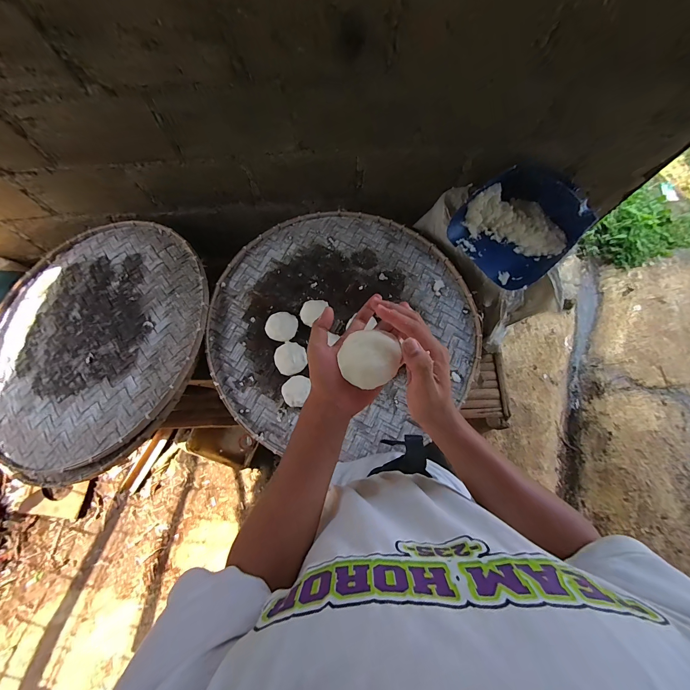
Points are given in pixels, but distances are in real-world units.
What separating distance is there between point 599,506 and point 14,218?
2435 millimetres

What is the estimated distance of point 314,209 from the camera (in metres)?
1.053

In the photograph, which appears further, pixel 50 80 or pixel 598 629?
pixel 50 80

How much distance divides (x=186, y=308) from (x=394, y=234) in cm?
63.0

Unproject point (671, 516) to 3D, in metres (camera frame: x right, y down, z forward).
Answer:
(1.370, 0.721, 1.305)

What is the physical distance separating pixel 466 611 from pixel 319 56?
891 millimetres

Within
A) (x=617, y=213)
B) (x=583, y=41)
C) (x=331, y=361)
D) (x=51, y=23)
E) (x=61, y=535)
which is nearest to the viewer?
(x=331, y=361)

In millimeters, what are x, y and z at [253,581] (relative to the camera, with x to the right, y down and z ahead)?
(-95, 246, 323)

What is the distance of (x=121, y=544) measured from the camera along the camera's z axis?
1.245m

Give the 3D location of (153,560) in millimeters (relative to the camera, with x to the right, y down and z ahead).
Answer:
(-750, 844, 1219)

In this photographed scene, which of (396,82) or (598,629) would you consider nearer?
(598,629)

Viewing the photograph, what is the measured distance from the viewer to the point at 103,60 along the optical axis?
23.80 inches

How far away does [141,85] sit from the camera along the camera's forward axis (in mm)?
651

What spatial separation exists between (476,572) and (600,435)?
1.702 m

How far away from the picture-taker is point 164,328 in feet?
2.663

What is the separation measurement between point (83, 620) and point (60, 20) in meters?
1.802

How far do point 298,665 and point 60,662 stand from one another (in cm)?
171.9

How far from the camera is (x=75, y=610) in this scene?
3.890ft

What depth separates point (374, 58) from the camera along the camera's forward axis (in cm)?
65.7

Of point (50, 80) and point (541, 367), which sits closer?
point (50, 80)

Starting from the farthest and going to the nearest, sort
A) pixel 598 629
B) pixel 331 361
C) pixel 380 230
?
pixel 380 230 > pixel 331 361 > pixel 598 629

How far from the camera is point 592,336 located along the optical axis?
170.1 cm

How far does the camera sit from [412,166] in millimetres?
917
